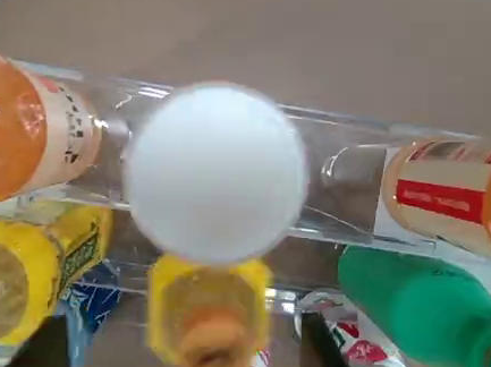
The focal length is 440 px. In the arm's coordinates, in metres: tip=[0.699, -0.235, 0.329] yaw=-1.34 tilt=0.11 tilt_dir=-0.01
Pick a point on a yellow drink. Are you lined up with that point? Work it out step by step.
Yellow drink: at (209, 318)
Going straight down, the gripper lands at: (188, 320)
Offset right in the picture ≈ 0.007 m
Offset up in the picture ≈ 0.008 m
Picture right, in the arm's axes = (cos(yaw), sin(yaw)) = (cos(-1.34), sin(-1.34)) = (0.229, -0.973)
Picture up, in the arm's axes = (-sin(yaw), cos(yaw)) = (0.973, 0.229)
Move = offset right × picture right + offset up × picture up = 0.007 × (0.229, -0.973) + 0.008 × (0.973, 0.229) = (0.009, -0.005) m
Target = tip + move = (0.699, -0.235) + (0.009, -0.005) = (0.708, -0.240) m
Distance to move = √(0.009² + (-0.005)²) = 0.010 m
Lined up (within 0.02 m)? 0.010 < 0.02, so yes
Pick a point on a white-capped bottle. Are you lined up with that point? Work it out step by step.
White-capped bottle: at (217, 171)
Going straight down, the gripper lands at: (188, 320)
Offset right in the picture ≈ 0.009 m
Offset up in the picture ≈ 0.054 m
Picture right, in the arm's axes = (cos(yaw), sin(yaw)) = (cos(-1.34), sin(-1.34)) = (0.229, -0.973)
Picture up, in the arm's axes = (-sin(yaw), cos(yaw)) = (0.973, 0.229)
Move = offset right × picture right + offset up × picture up = 0.009 × (0.229, -0.973) + 0.054 × (0.973, 0.229) = (0.055, 0.004) m
Target = tip + move = (0.699, -0.235) + (0.055, 0.004) = (0.754, -0.231) m
Distance to move = √(0.055² + 0.004²) = 0.055 m
Lined up (within 0.02 m)? 0.055 ≥ 0.02, so no
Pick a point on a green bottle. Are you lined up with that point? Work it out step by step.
Green bottle: at (438, 330)
Going straight down, the gripper lands at: (188, 320)
Offset right in the picture ≈ 0.137 m
Offset up in the picture ≈ -0.039 m
Picture right, in the arm's axes = (cos(yaw), sin(yaw)) = (cos(-1.34), sin(-1.34)) = (0.229, -0.973)
Picture up, in the arm's axes = (-sin(yaw), cos(yaw)) = (0.973, 0.229)
Move = offset right × picture right + offset up × picture up = 0.137 × (0.229, -0.973) + (-0.039) × (0.973, 0.229) = (-0.007, -0.142) m
Target = tip + move = (0.699, -0.235) + (-0.007, -0.142) = (0.692, -0.377) m
Distance to move = √((-0.007)² + (-0.142)²) = 0.142 m
Lined up (within 0.02 m)? 0.142 ≥ 0.02, so no
